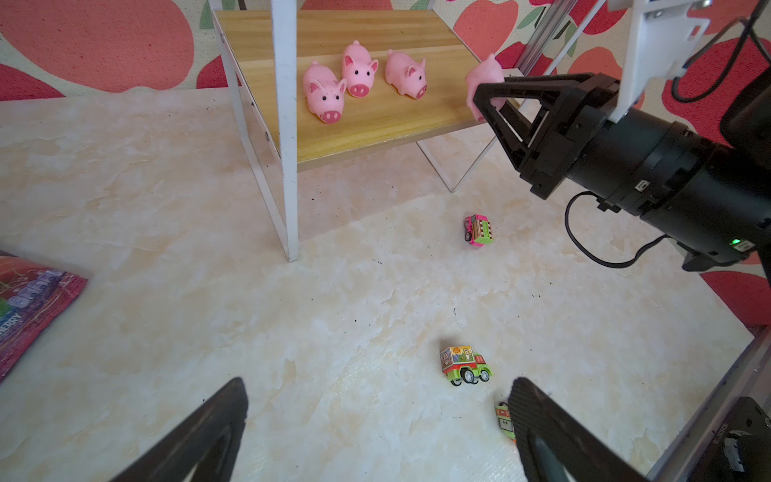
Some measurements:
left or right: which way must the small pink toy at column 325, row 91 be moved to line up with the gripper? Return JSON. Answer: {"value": "right"}
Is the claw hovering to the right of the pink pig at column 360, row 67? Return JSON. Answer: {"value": true}
